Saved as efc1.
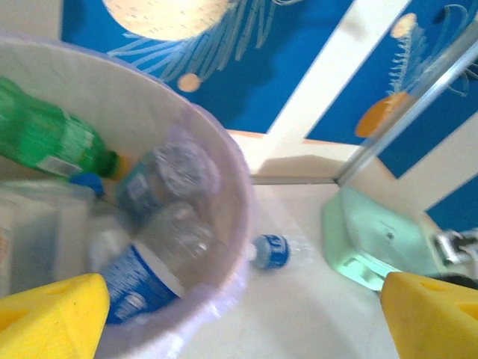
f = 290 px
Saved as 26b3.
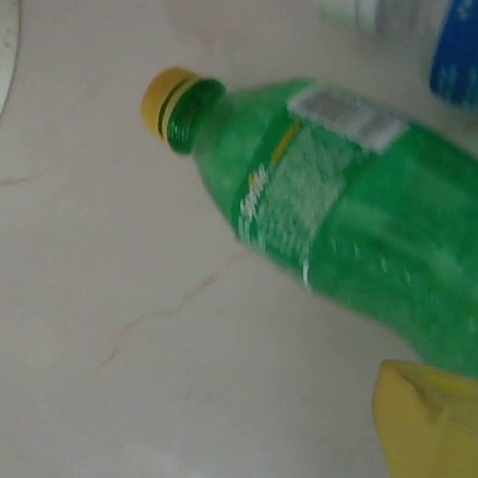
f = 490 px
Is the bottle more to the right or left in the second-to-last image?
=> left
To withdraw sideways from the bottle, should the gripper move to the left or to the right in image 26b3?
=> left
